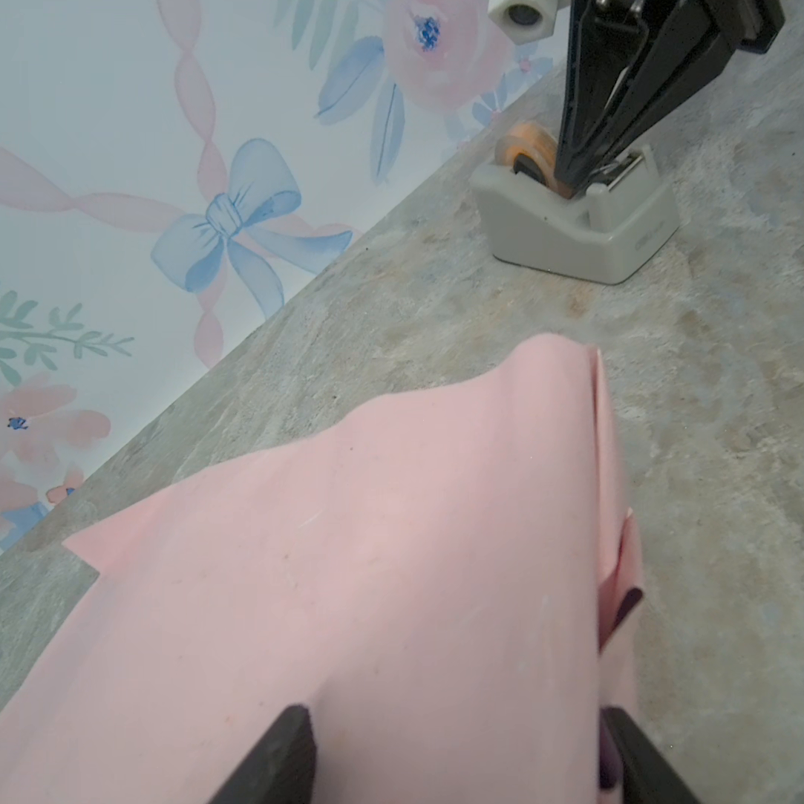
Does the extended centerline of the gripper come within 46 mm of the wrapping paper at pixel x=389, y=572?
Yep.
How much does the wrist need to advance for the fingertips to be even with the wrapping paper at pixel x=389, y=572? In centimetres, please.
2.1 cm.
